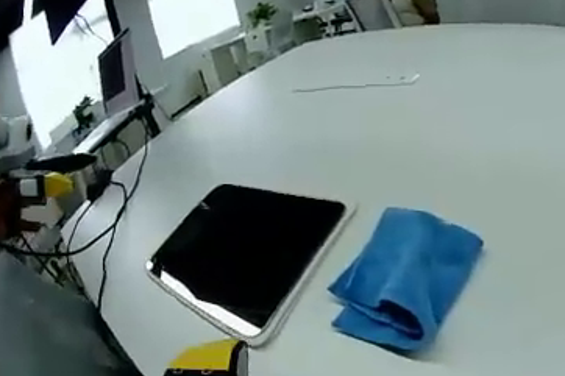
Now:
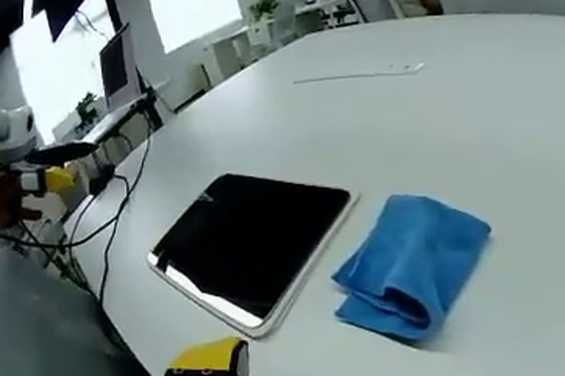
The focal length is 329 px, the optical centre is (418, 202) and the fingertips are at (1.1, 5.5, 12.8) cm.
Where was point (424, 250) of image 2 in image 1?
[419, 264]
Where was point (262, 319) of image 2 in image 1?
[260, 328]
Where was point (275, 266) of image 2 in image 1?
[272, 275]
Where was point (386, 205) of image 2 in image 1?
[381, 218]
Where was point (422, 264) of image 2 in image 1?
[416, 278]
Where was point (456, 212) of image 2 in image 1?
[451, 227]
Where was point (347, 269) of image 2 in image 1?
[343, 280]
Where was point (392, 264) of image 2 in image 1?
[387, 278]
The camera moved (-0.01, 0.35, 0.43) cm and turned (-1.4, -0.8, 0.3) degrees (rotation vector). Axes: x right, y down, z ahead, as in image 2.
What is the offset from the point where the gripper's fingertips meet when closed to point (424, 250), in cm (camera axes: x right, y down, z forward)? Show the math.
Match in image 1: (419, 264)
Lens distortion: small
Corrected for the turn = (419, 264) rotated by (1.4, 0.8, -0.3) degrees = (424, 256)
Shift in y = 256 - 250 = 6 px, too small to triangulate
Estimated depth ≈ 21.6 cm
Right of the camera = (x - centre x) × depth / focal length = (424 - 418) × 21.6 / 329 = 0.4 cm
Down from the camera = (y - centre y) × depth / focal length = (250 - 202) × 21.6 / 329 = 3.2 cm
Offset = (right, down, depth) - fingertips = (0.4, 3.2, 21.6) - (1.1, 5.5, 12.8) = (-0.7, -2.3, 8.8) cm
Is that point where the fingertips would close? no
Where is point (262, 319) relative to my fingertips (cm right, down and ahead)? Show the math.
Match in image 1: (260, 328)
Lens distortion: too large to triangulate
Estimated depth ≈ 20.8 cm
Right of the camera ≈ -11.2 cm
Down from the camera ≈ 8.5 cm
Offset = (right, down, depth) - fingertips = (-11.2, 8.5, 20.8) - (1.1, 5.5, 12.8) = (-12.3, 3.0, 8.0) cm
Is that point where the fingertips would close? no
